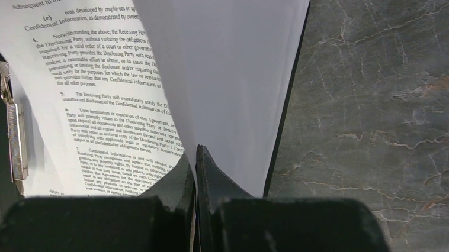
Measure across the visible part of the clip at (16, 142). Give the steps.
Actual span ≈ 12.3 cm
Opposite edges: (6, 62), (23, 192)
Apparent span = √((23 - 6)² + (192 - 62)²) = 131 px
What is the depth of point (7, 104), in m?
0.214
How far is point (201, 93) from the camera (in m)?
0.177
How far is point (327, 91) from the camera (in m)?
0.176
